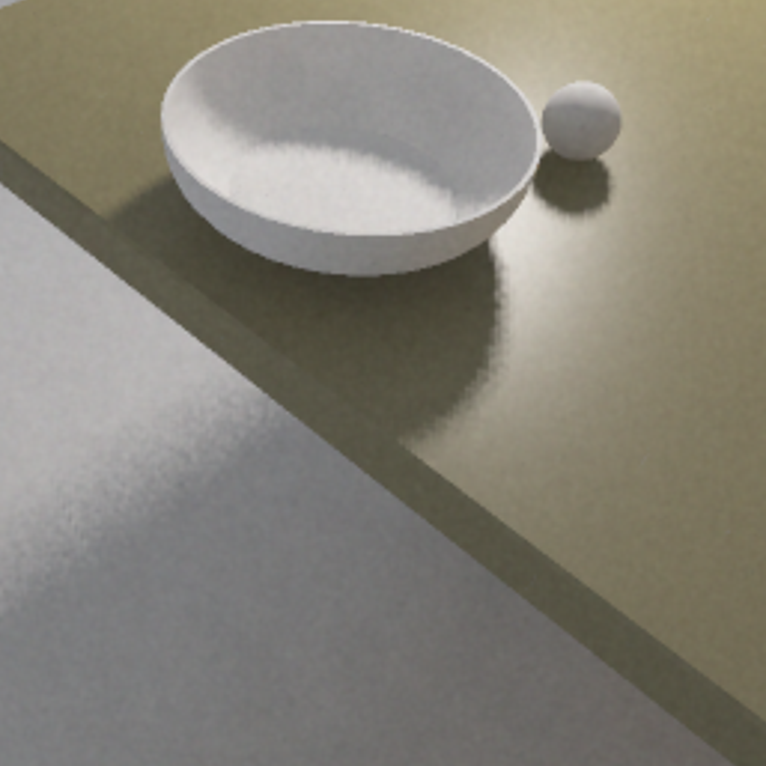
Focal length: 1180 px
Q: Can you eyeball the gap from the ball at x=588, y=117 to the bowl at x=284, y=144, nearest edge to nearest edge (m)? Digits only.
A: 0.03
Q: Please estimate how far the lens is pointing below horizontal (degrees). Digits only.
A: 46
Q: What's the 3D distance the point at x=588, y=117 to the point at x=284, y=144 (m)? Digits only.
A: 0.15
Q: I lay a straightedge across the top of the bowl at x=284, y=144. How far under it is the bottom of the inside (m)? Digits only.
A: 0.04
